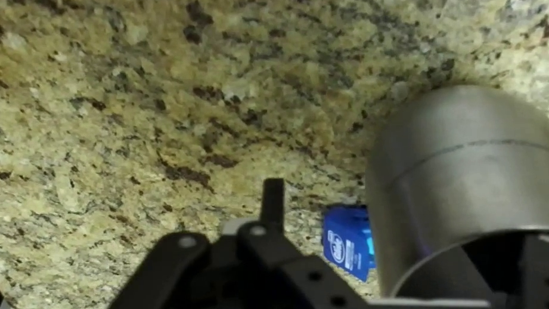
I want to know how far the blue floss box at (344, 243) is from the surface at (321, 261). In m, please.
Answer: Estimated: 0.160 metres.
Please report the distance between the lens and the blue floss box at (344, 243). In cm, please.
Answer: It's about 25.5 centimetres away.
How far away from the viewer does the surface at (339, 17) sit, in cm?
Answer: About 19.9 centimetres from the camera.
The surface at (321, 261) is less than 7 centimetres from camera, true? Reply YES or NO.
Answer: NO
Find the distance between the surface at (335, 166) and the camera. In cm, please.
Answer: 25.0 centimetres, roughly.
